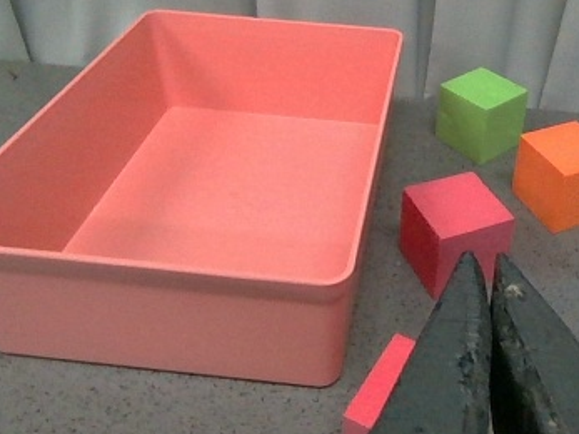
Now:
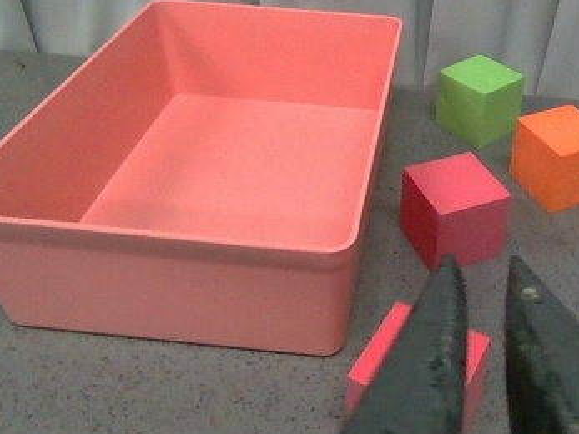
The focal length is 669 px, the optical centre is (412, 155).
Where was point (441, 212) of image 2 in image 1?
[442, 236]
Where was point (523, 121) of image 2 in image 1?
[526, 138]
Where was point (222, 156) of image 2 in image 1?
[217, 172]
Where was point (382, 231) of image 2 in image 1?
[381, 252]
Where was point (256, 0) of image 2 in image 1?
[253, 11]
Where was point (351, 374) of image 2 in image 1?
[348, 410]
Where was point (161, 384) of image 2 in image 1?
[150, 417]
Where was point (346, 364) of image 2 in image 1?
[343, 396]
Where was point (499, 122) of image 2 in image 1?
[502, 138]
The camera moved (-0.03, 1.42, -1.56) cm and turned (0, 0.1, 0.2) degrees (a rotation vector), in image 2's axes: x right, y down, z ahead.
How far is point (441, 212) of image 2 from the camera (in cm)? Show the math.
Same point in image 1: (442, 236)
Lens distortion: small
Corrected for the turn = (442, 236) rotated by (0, -0.1, -0.2) degrees = (441, 236)
Shift in y = 236 - 212 = 24 px
Pixels from centre = 236 - 155 = 81 px
Depth = (focal length * move down - pixels from centre * move ahead) / shift = (669 * 1.42 - 81 * (-1.56)) / 24 = (949.98 - (-126.36)) / 24 = 1076.34 / 24 = 44.8 cm
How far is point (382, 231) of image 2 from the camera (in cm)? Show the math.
Same point in image 1: (381, 252)
Lens distortion: small
Corrected for the turn = (381, 252) rotated by (0, -0.1, -0.2) degrees = (380, 252)
Shift in y = 252 - 231 = 21 px
Pixels from centre = 252 - 155 = 97 px
Depth = (focal length * move down - pixels from centre * move ahead) / shift = (669 * 1.42 - 97 * (-1.56)) / 21 = (949.98 - (-151.32)) / 21 = 1101.3 / 21 = 52.4 cm
